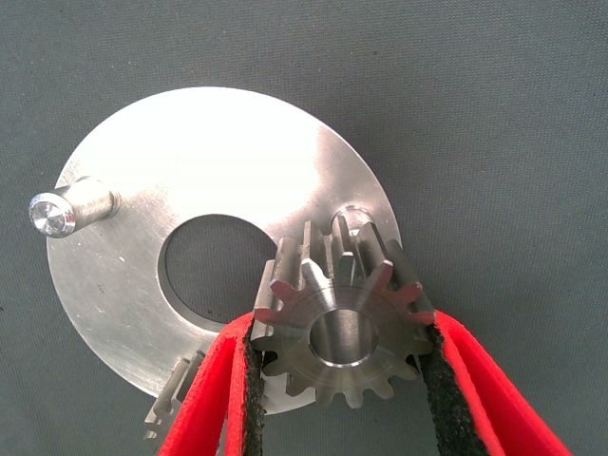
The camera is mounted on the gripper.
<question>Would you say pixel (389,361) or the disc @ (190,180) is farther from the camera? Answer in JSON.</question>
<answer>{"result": "disc @ (190,180)"}</answer>
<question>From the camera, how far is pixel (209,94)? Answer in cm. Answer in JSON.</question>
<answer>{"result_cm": 12.0}</answer>
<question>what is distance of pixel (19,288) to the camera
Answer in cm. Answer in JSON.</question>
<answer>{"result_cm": 15.4}</answer>
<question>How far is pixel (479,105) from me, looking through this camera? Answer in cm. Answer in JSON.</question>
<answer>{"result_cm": 12.6}</answer>
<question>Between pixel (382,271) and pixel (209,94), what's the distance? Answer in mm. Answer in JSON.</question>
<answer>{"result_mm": 85}</answer>
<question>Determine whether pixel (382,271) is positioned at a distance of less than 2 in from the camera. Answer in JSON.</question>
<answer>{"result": false}</answer>
